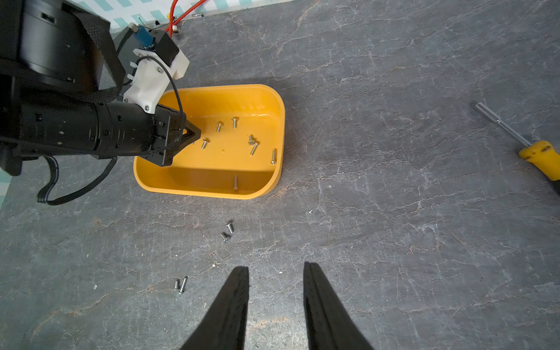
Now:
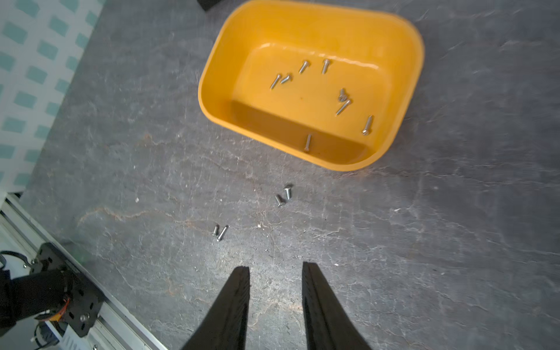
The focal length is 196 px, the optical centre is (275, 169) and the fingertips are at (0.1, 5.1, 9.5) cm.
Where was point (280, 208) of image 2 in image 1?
[227, 243]
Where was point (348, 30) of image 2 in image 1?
[238, 97]
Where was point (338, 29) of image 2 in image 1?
[232, 98]
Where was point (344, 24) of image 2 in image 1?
[234, 95]
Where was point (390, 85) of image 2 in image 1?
[280, 124]
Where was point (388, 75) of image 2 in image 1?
[276, 118]
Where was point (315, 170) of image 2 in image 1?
[247, 202]
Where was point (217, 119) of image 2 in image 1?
[156, 188]
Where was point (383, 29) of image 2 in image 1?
[256, 92]
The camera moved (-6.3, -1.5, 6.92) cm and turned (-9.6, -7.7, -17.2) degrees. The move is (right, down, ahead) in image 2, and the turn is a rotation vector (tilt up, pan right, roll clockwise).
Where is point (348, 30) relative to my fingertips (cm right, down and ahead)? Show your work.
In image 1: (238, 97)
Lens distortion: small
Without the rotation = (238, 97) rotated by (9.6, 7.7, 17.2) degrees = (292, 54)
Disparity in x = 292 - 348 = -56 px
Pixels from centre = 292 - 275 = 17 px
Depth = (focal length * move right - pixels from centre * move ahead) / disparity = (196 * (-6.3) - 17 * 6.92) / (-56) = (-1234.8 - 117.64) / (-56) = -1352.44 / (-56) = 24.2 cm
Right of the camera: about 9.0 cm
Down from the camera: about -16.0 cm
From the fingertips = (right, down, depth) - fingertips = (9.0, -16.0, 24.2) - (0.1, 5.1, 9.5) = (8.9, -21.1, 14.7) cm
Is that point where the fingertips would close? no
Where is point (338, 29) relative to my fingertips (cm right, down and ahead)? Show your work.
In image 1: (232, 98)
Lens distortion: small
Without the rotation = (232, 98) rotated by (9.6, 7.7, 17.2) degrees = (286, 53)
Disparity in x = 286 - 338 = -52 px
Pixels from centre = 286 - 275 = 11 px
Depth = (focal length * move right - pixels from centre * move ahead) / disparity = (196 * (-6.3) - 11 * 6.92) / (-52) = (-1234.8 - 76.12) / (-52) = -1310.92 / (-52) = 25.2 cm
Right of the camera: about 8.0 cm
Down from the camera: about -16.8 cm
From the fingertips = (right, down, depth) - fingertips = (8.0, -16.8, 25.2) - (0.1, 5.1, 9.5) = (7.9, -21.9, 15.7) cm
Is that point where the fingertips would close? no
